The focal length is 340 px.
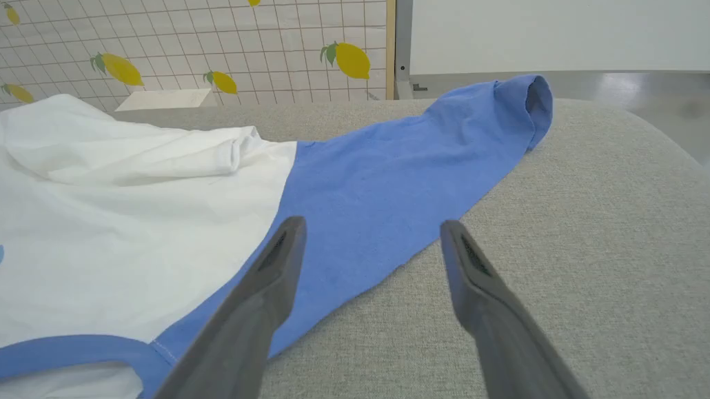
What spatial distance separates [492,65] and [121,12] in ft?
3.133

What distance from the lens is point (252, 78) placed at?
2.782 feet

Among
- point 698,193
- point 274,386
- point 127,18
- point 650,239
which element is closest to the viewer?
point 274,386

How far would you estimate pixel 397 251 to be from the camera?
0.217 m

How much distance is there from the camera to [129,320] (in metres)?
0.191

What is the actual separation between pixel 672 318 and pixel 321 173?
246mm

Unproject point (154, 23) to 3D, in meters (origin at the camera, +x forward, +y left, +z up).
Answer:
(0.761, 0.458, 0.402)

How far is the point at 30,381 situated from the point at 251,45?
770mm

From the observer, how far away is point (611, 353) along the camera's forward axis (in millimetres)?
177

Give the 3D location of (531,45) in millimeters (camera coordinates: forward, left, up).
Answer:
(928, -496, 433)

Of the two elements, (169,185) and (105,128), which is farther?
(105,128)

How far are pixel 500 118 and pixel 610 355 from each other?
0.194 metres

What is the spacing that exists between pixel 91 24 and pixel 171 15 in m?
0.202

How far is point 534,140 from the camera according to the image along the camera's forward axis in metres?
0.293

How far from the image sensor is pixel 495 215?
24.1 centimetres

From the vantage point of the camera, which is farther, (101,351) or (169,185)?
(169,185)

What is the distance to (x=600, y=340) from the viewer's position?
0.181 metres

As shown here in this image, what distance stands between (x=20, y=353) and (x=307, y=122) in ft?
0.897

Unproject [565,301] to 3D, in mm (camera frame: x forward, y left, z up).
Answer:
(196, -124, -60)

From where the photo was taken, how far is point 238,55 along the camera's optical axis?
808mm

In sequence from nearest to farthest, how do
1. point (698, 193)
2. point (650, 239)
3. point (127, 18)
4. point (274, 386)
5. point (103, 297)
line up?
point (274, 386) < point (103, 297) < point (650, 239) < point (698, 193) < point (127, 18)

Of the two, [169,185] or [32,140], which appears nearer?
[169,185]

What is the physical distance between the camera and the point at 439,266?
0.210 m
